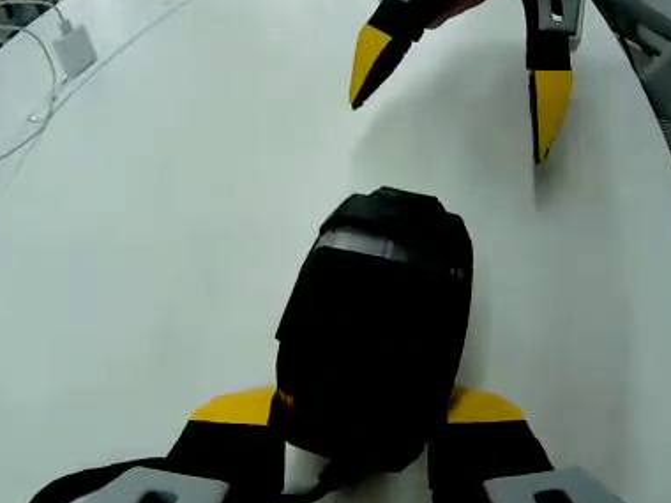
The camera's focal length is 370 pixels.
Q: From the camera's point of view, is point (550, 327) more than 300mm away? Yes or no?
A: no
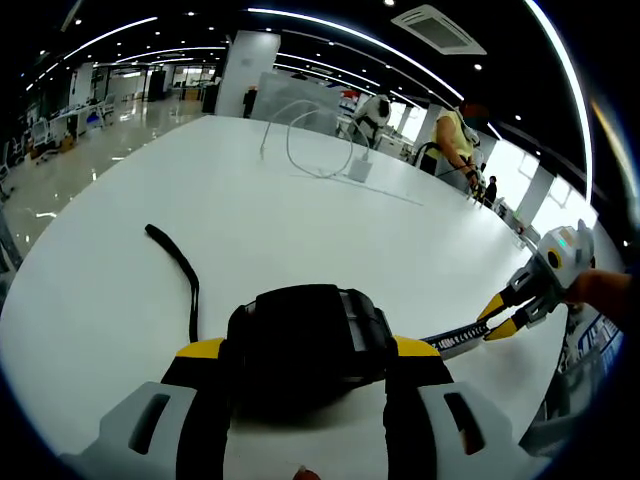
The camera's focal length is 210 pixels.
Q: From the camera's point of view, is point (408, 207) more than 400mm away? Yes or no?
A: yes
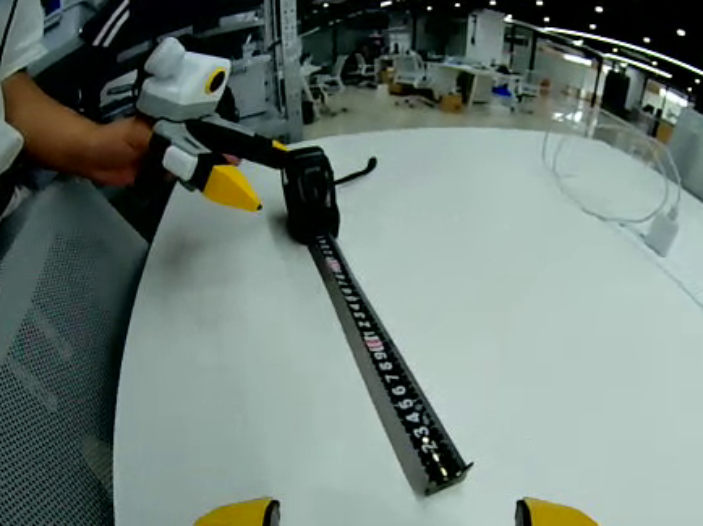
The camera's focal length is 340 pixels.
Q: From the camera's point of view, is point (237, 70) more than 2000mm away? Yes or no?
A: no
